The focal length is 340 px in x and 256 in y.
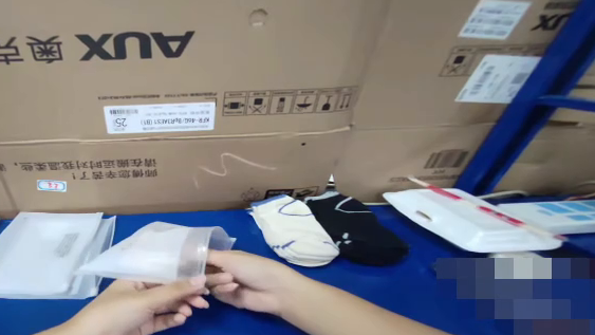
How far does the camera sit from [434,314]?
47.9 cm

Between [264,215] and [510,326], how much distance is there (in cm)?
30.3

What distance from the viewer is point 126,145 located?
436 millimetres

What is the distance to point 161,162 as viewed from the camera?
474 mm

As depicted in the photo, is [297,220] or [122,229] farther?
[297,220]

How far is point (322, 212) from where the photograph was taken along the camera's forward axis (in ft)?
1.889

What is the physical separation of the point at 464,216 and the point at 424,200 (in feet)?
0.193

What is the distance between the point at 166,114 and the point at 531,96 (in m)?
0.494

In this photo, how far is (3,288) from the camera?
11.01 inches

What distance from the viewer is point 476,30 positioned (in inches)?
22.02

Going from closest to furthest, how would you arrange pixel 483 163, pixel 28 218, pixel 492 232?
pixel 28 218 → pixel 492 232 → pixel 483 163

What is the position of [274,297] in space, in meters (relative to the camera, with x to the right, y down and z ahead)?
(-0.018, 0.157, 0.314)

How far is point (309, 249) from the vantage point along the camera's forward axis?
0.454m

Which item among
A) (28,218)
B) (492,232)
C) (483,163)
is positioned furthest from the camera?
(483,163)

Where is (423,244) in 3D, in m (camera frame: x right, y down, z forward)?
(0.153, 0.137, 0.535)

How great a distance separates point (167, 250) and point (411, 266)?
32.3cm

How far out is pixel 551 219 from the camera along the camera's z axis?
2.199ft

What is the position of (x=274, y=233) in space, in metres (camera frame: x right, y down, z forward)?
(-0.030, 0.122, 0.491)

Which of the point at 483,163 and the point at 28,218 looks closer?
the point at 28,218

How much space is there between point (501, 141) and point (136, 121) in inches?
21.52

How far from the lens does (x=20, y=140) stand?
375mm

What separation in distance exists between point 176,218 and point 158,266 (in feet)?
0.743
